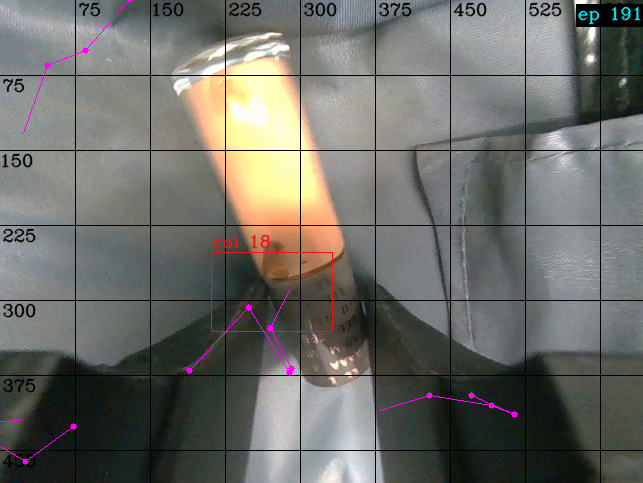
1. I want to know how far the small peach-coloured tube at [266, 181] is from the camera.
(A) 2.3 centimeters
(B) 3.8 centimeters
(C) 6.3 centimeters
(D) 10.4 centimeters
D
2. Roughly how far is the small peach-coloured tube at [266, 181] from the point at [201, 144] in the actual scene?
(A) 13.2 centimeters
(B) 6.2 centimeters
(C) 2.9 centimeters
C
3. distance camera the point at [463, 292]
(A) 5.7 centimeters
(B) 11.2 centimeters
B
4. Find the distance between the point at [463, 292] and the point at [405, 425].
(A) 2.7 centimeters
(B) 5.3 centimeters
B
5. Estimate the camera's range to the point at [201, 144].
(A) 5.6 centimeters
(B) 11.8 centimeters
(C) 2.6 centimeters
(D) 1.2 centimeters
B
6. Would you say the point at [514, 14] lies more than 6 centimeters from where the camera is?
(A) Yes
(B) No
A
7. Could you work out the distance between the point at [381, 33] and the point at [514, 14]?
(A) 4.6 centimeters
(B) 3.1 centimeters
B
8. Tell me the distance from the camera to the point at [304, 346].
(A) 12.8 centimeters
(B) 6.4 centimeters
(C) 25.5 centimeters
A
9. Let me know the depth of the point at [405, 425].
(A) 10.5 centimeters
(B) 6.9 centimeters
B
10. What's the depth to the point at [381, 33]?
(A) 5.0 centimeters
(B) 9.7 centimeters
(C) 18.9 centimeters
B
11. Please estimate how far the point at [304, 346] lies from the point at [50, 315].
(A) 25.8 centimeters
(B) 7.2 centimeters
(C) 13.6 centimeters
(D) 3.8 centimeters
B
